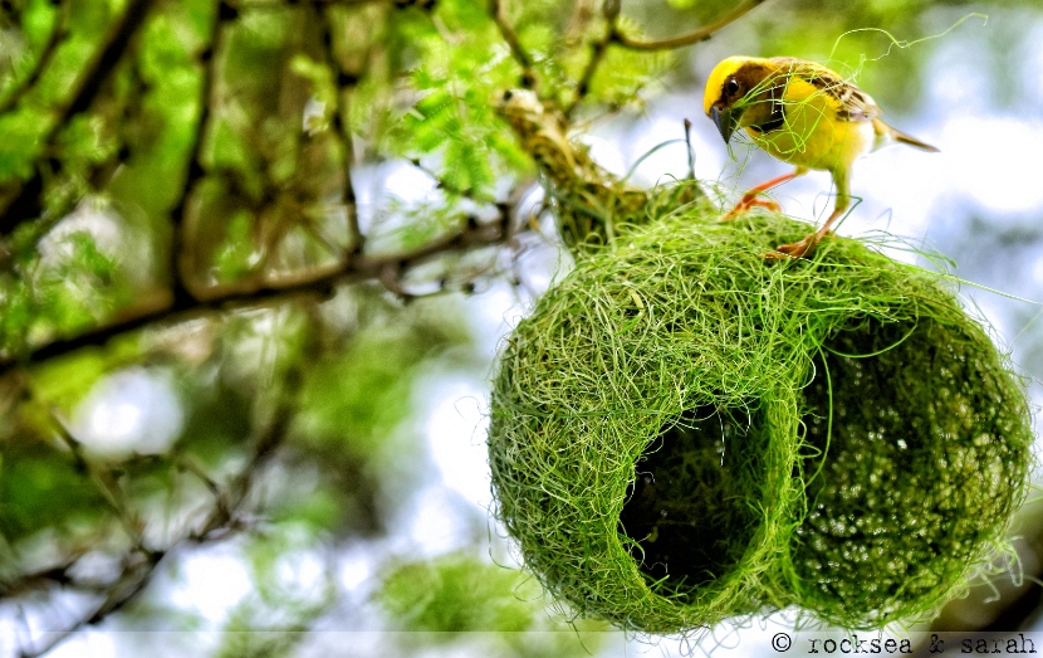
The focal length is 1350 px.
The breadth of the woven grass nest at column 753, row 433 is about 0.272 meters.
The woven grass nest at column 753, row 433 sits 0.688 meters from the camera.
